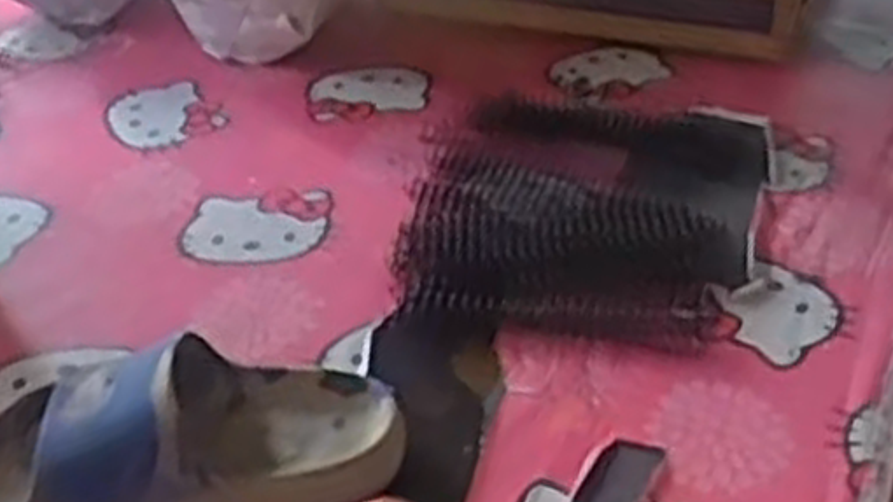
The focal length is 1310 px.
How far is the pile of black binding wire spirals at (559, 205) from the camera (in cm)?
72.2
